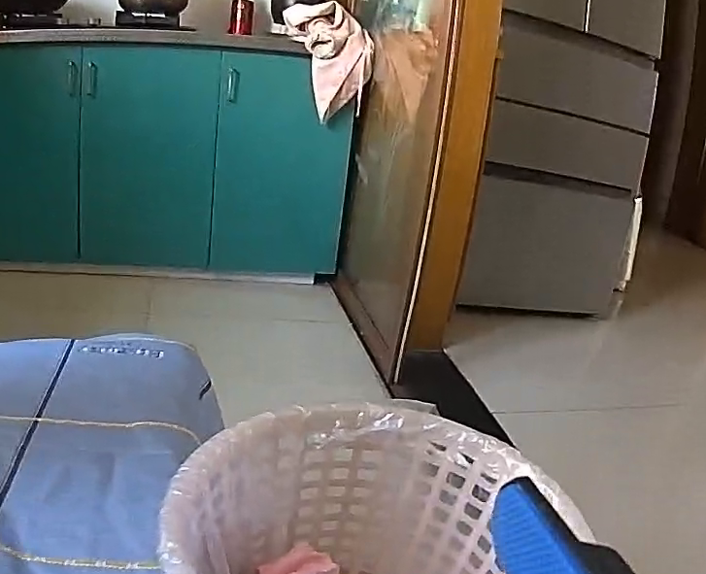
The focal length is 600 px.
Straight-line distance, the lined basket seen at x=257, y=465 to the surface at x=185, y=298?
~140.0 cm
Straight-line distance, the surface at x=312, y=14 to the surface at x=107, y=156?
~76.7 cm
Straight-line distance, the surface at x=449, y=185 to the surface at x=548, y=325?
~82.3 cm
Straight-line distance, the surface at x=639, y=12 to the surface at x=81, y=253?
~203.5 cm
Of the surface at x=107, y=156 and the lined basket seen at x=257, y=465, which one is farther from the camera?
Farther: the surface at x=107, y=156
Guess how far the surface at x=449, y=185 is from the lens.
That's 146.8 cm.
